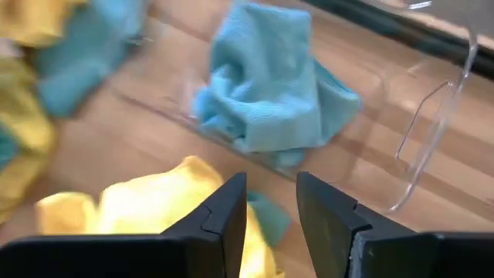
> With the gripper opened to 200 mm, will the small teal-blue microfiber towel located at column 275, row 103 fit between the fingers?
yes
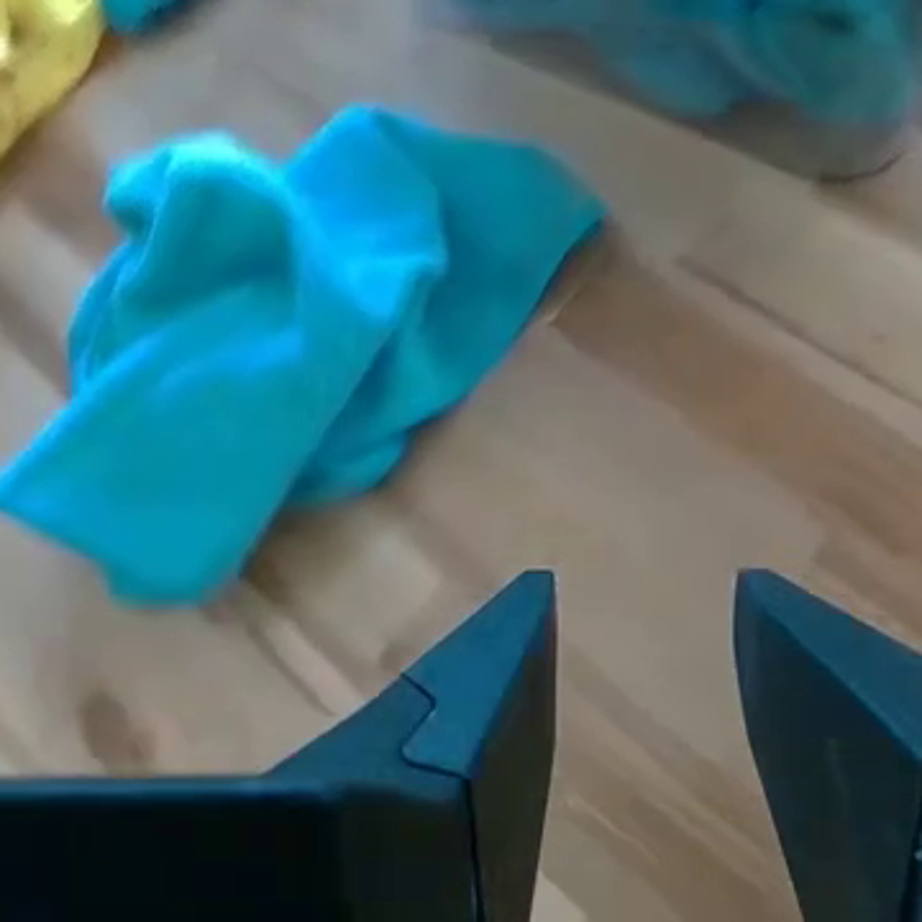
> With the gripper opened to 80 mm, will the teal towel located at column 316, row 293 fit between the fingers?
no
